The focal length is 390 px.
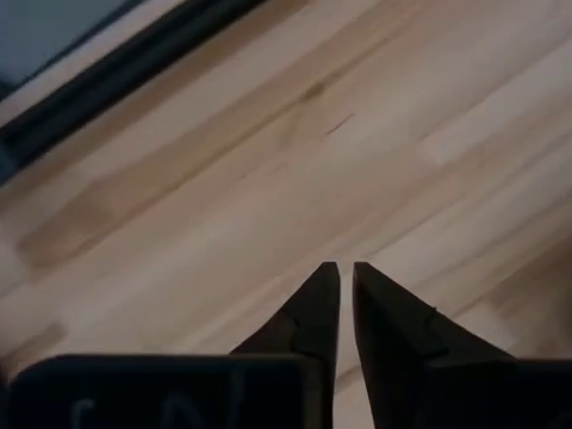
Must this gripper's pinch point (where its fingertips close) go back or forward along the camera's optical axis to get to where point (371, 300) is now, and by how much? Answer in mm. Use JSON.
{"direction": "back", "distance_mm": 26}

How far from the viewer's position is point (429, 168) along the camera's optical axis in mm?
257

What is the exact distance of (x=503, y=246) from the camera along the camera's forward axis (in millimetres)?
259

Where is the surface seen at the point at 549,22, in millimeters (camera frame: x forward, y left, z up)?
(247, -179, 131)

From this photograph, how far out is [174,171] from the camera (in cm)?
26.3

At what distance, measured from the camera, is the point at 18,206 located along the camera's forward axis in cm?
26.8

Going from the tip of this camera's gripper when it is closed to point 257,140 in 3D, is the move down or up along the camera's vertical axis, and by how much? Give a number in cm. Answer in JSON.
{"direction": "up", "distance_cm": 7.0}

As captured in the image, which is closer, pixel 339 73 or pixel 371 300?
pixel 371 300

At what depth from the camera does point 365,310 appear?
0.088m

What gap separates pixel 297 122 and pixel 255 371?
0.773ft

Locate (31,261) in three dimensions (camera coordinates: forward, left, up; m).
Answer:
(0.271, 0.170, -0.032)

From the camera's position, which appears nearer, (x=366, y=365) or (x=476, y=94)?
(x=366, y=365)

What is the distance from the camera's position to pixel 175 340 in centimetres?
27.2

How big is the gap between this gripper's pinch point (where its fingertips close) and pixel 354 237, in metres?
0.157

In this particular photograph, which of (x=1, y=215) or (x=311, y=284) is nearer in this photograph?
(x=311, y=284)

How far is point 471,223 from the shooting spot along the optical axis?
0.259 m

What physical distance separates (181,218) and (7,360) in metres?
0.154

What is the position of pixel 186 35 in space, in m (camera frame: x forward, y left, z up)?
(0.243, 0.061, 0.110)

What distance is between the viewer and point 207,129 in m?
0.261

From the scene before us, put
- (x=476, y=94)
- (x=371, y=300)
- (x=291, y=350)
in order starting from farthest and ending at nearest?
1. (x=476, y=94)
2. (x=371, y=300)
3. (x=291, y=350)

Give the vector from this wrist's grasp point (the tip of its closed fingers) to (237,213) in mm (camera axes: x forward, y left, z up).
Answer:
(156, 51, 20)

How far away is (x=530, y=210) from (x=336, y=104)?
154mm

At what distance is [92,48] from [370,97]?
0.177m

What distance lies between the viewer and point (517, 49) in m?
0.249

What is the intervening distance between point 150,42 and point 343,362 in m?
0.244

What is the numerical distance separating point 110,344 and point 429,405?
0.268 m

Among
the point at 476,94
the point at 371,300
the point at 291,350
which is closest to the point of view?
the point at 291,350
